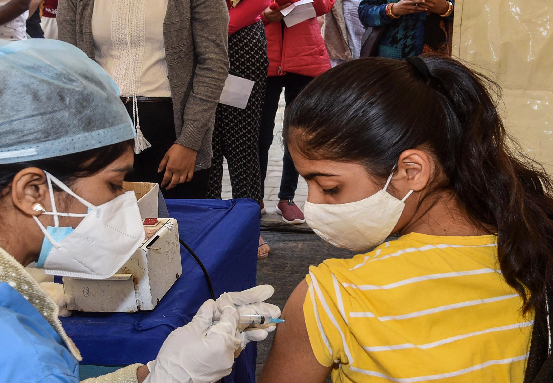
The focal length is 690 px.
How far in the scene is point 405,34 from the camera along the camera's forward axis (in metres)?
3.38

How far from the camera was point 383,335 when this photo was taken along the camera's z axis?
947 mm

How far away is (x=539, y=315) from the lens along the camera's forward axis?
969 millimetres

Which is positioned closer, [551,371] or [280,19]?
[551,371]

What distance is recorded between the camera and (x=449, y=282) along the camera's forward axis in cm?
98

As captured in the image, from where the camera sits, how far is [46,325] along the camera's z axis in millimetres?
886

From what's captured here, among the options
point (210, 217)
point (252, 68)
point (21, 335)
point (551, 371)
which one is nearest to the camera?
point (21, 335)

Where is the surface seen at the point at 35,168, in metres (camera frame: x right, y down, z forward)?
(-0.32, -0.03, 0.91)

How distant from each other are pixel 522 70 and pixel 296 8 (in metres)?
1.10

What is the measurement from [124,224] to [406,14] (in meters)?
2.57

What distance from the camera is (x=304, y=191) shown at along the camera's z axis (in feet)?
15.1

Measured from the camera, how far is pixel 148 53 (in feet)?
7.15

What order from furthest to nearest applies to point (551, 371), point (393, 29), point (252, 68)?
point (393, 29)
point (252, 68)
point (551, 371)

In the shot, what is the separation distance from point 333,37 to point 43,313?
10.8 feet

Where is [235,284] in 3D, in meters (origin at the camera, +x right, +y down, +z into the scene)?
(-0.10, 0.23, 1.72)

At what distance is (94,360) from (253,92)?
189 cm

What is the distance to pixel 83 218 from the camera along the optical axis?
3.31 feet

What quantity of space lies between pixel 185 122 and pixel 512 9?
1.59m

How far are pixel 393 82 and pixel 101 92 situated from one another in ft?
1.43

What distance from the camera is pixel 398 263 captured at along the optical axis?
98 cm

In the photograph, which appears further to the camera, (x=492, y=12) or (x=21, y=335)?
(x=492, y=12)

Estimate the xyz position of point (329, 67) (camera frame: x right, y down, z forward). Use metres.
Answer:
(0.26, -0.61, 3.41)
